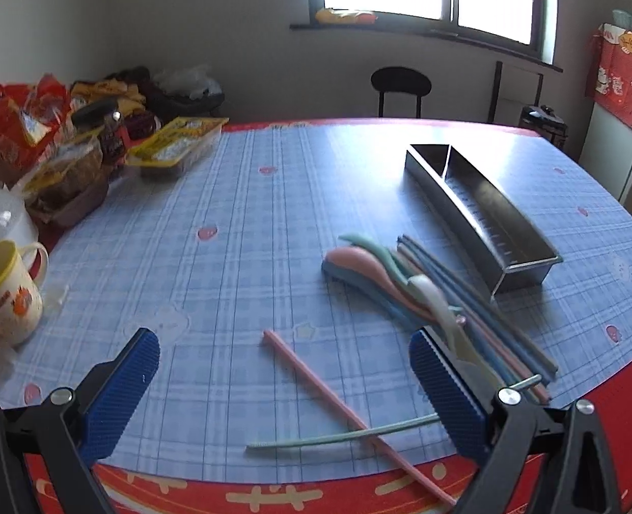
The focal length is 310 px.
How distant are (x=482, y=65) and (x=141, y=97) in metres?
1.520

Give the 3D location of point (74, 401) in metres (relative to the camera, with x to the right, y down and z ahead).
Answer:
(-0.061, 0.039, 0.057)

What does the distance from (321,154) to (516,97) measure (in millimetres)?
1524

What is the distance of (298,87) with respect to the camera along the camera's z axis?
47.14 inches

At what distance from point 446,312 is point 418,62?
1361 millimetres

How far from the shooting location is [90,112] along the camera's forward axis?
0.385m

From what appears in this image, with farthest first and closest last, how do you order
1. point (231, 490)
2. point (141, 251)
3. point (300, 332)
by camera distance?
1. point (141, 251)
2. point (300, 332)
3. point (231, 490)

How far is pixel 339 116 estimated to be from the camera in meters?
1.309

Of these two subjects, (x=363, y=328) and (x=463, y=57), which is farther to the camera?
(x=463, y=57)

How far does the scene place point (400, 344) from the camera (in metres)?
0.251

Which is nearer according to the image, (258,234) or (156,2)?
(258,234)

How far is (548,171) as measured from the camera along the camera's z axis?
50.7 centimetres

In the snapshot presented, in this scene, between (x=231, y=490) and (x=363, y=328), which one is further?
(x=363, y=328)

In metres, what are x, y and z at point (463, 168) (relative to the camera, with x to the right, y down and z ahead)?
(0.234, -0.135, 0.439)

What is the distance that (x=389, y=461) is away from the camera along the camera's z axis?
0.179 metres

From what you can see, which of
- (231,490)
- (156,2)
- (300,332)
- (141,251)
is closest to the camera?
(231,490)

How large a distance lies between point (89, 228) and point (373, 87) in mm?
1269

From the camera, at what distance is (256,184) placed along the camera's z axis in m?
0.435

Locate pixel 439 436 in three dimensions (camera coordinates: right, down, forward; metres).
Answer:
(0.093, 0.131, 0.190)

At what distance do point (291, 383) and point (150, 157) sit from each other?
0.393m

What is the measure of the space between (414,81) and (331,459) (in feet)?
4.137

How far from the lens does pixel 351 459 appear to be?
0.598ft

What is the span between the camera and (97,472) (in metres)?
0.150
